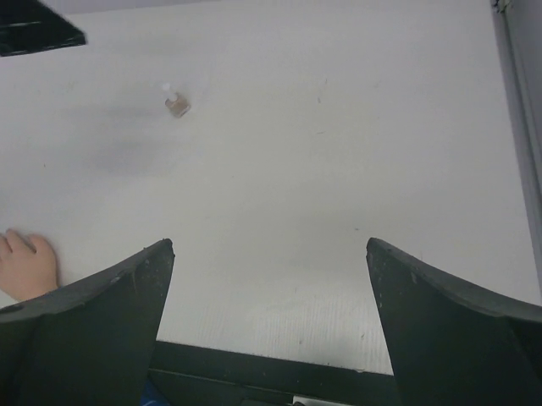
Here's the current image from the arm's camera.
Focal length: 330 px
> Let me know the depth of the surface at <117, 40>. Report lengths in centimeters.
73.6 cm
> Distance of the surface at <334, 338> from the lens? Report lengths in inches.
16.4 in
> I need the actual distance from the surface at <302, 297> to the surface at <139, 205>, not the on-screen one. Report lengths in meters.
0.310 m
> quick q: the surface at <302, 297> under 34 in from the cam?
Yes
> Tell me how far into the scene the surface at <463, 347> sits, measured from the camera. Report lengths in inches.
2.9 in
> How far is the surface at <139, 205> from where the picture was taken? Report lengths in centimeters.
55.1 cm
